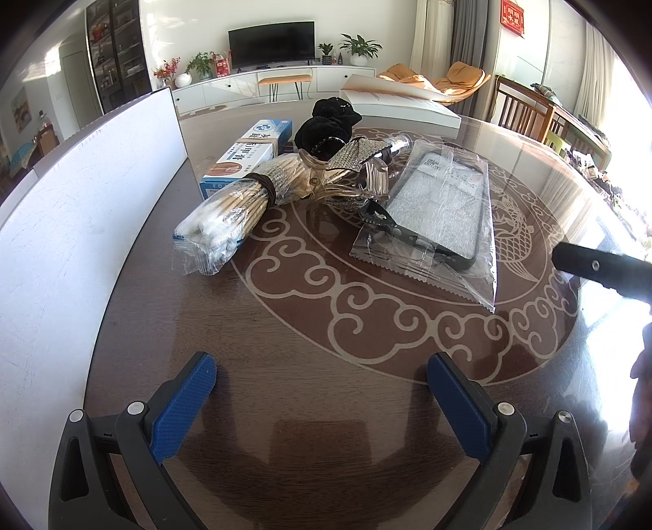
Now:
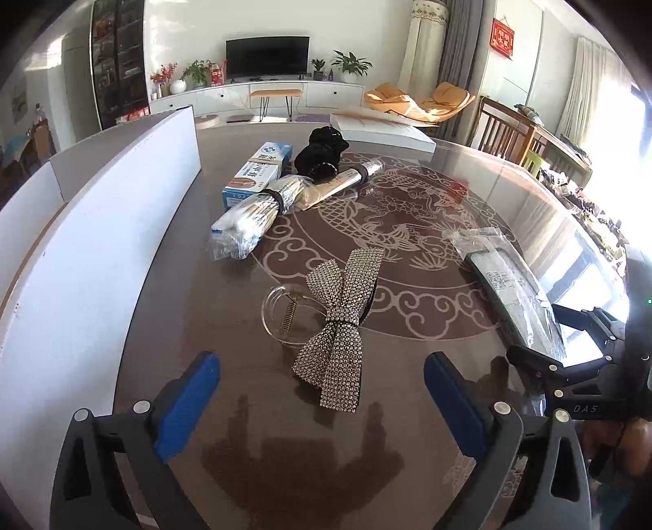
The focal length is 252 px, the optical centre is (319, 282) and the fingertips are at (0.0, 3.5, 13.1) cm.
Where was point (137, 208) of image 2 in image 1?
[96, 210]
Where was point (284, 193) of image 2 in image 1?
[276, 177]
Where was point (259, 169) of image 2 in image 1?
[248, 150]
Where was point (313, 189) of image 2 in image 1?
[316, 170]
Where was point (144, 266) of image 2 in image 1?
[106, 286]
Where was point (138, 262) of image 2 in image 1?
[97, 283]
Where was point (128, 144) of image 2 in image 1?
[91, 129]
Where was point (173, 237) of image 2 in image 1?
[143, 248]
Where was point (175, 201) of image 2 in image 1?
[148, 201]
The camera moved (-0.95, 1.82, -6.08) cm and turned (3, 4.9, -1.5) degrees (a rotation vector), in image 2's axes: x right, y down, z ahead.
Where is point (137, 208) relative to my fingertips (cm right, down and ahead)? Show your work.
Same point in image 1: (96, 210)
Lens distortion: too large to triangulate
Depth ≈ 15.8 cm
Right of the camera ≈ -14.7 cm
Down from the camera ≈ -6.0 cm
Offset = (right, down, depth) - fingertips = (-14.7, -6.0, 15.8) - (0.0, 3.5, 13.1) = (-14.7, -9.5, 2.7) cm
Would the fingertips close on that exact spot? no
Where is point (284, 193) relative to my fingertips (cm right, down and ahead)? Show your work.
Same point in image 1: (276, 177)
Lens distortion: small
Corrected for the turn = (276, 177) rotated by (-3, -4.9, 1.5) degrees = (257, 189)
Disparity in x = 257 - 284 = -27 px
Pixels from centre = 257 - 319 = -62 px
Depth = (focal length * move right - pixels from centre * move ahead) / disparity = (252 * (-0.95) - (-62) * (-6.08)) / (-27) = (-239.4 - 376.96) / (-27) = -616.36 / (-27) = 22.8 cm
Right of the camera ≈ -3.3 cm
Down from the camera ≈ -8.4 cm
Offset = (right, down, depth) - fingertips = (-3.3, -8.4, 22.8) - (0.0, 3.5, 13.1) = (-3.3, -11.9, 9.7) cm
Would the fingertips close on that exact spot? no
